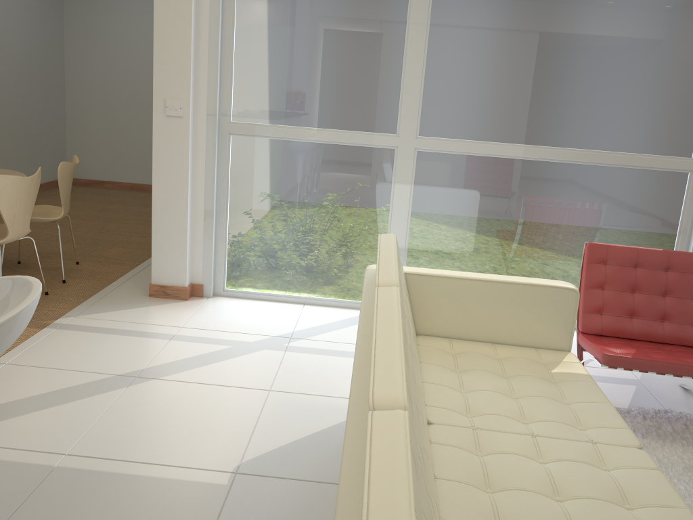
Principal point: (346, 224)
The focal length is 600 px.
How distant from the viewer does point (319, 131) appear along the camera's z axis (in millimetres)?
4134

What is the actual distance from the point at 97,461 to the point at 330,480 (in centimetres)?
94

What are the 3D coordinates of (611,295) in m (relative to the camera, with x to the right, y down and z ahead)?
(1.46, 0.39, 3.29)

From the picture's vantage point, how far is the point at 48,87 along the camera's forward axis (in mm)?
7860

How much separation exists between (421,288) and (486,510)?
1.23 m

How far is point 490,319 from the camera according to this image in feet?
9.01

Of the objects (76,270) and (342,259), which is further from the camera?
(76,270)

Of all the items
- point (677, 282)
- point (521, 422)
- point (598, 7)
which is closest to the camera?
point (521, 422)

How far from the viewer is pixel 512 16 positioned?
391 cm

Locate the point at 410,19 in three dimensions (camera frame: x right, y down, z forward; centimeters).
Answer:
(42, -135, 394)

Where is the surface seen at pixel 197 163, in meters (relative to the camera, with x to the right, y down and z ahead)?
(-1.03, -0.43, 4.17)

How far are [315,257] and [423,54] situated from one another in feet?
5.22

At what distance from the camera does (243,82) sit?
13.5 feet

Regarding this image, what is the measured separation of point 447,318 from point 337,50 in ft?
6.92

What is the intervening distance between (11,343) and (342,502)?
2.60ft

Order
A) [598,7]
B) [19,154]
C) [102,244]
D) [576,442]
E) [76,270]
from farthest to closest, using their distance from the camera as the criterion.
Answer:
[19,154], [102,244], [76,270], [598,7], [576,442]

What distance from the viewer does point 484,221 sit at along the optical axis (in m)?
4.19

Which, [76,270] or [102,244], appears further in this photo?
[102,244]

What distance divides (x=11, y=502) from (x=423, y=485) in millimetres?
1741

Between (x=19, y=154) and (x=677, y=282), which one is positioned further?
(x=19, y=154)

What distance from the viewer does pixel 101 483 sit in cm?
227

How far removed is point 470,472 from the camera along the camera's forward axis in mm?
1765

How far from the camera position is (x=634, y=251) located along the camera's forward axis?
10.8 ft
